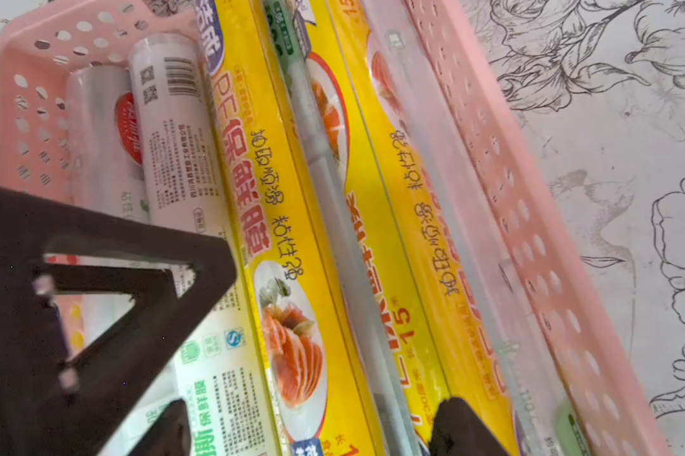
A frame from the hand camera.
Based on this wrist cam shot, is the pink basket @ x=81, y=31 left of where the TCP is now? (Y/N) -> Y.
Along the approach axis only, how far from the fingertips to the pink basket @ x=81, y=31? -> That'd be 21.3 cm.
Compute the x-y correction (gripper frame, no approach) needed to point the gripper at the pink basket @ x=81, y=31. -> Move 14.7 cm left and 4.7 cm up.
